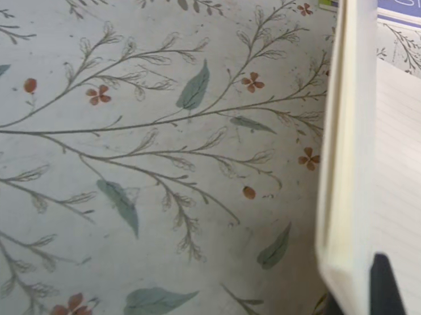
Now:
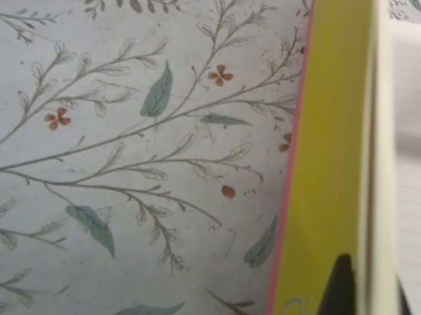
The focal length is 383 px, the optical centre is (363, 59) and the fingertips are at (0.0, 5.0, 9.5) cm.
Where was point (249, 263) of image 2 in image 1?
[262, 263]
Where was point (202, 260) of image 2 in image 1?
[219, 253]
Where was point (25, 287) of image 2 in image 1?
[50, 252]
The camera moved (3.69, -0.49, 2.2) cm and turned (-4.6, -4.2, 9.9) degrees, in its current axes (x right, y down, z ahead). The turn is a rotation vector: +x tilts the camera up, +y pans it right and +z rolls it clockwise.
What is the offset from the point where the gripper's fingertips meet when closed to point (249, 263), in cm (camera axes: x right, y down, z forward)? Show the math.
In image 1: (262, 263)
Lens distortion: small
Corrected for the turn = (262, 263) rotated by (4.6, 4.2, -9.9) degrees = (327, 234)
Shift in x = 327 - 249 = 78 px
Pixels from centre = 327 - 363 = -36 px
Depth = (focal length · move right - pixels from centre · move ahead) / shift = (383 · 3.69 - (-36) · 2.2) / 78 = (1413.27 - (-79.2)) / 78 = 1492.47 / 78 = 19.1 cm
Right of the camera ≈ -5.7 cm
Down from the camera ≈ 9.6 cm
Offset = (right, down, depth) - fingertips = (-5.7, 9.6, 19.1) - (0.0, 5.0, 9.5) = (-5.7, 4.6, 9.6) cm
Is that point where the fingertips would close? no
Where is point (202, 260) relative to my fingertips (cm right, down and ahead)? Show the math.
In image 1: (219, 253)
Lens distortion: small
Corrected for the turn = (219, 253) rotated by (4.6, 4.2, -9.9) degrees = (285, 230)
Shift in x = 285 - 202 = 83 px
Pixels from centre = 285 - 363 = -78 px
Depth = (focal length · move right - pixels from centre · move ahead) / shift = (383 · 3.69 - (-78) · 2.2) / 83 = (1413.27 - (-171.6)) / 83 = 1584.87 / 83 = 19.1 cm
Right of the camera ≈ -8.0 cm
Down from the camera ≈ 9.4 cm
Offset = (right, down, depth) - fingertips = (-8.0, 9.4, 19.1) - (0.0, 5.0, 9.5) = (-8.0, 4.4, 9.6) cm
Is that point where the fingertips would close? no
